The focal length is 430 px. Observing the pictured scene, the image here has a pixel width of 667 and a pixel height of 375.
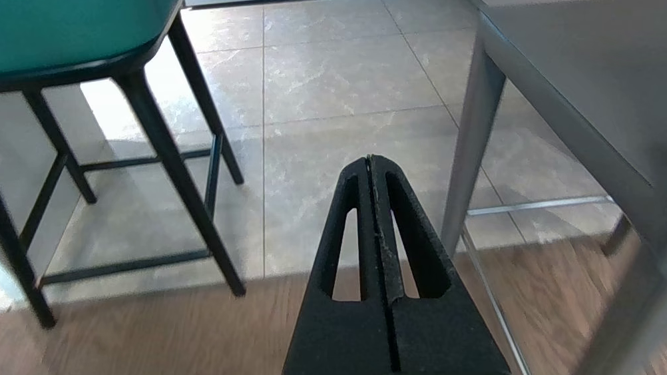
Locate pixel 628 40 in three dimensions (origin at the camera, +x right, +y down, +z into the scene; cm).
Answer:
(32.3, -16.0, 46.0)

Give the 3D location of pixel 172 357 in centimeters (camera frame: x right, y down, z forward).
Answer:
(-30.6, 32.3, 80.9)

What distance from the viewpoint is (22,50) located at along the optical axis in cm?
50.1

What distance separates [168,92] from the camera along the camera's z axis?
1.544 m

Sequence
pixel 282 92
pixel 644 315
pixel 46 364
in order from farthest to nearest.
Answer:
pixel 282 92, pixel 46 364, pixel 644 315

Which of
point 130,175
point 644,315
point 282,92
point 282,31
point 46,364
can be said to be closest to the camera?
point 644,315

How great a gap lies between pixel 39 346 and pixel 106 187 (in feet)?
1.508

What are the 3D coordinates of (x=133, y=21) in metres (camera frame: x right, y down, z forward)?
(-0.252, -0.208, 0.535)

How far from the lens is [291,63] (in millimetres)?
1662

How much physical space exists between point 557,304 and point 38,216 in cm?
104.9

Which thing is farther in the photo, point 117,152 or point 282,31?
point 282,31

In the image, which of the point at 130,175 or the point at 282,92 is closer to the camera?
the point at 130,175

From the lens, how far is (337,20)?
1944 mm

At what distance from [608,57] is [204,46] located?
5.534ft

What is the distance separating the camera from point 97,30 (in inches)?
20.11

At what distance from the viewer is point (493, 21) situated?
20.73 inches

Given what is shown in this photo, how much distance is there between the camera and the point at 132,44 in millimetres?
551

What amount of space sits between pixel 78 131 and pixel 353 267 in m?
0.844

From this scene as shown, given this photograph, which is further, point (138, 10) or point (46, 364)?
point (46, 364)

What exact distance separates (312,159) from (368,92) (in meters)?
0.397

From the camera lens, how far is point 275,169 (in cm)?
119.8

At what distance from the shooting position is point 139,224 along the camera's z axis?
3.474 ft

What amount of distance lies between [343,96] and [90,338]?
101.1cm
